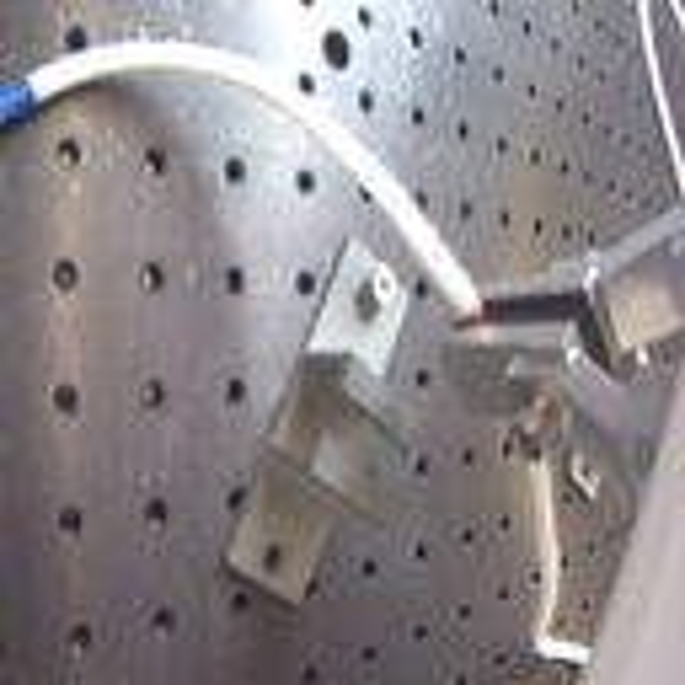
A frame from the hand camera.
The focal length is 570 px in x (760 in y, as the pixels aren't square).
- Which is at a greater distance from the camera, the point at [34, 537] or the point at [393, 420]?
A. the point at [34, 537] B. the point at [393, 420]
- B
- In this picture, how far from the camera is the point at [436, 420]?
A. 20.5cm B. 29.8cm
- A
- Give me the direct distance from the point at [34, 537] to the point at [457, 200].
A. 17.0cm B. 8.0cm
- A
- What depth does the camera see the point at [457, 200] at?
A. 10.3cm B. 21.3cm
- B
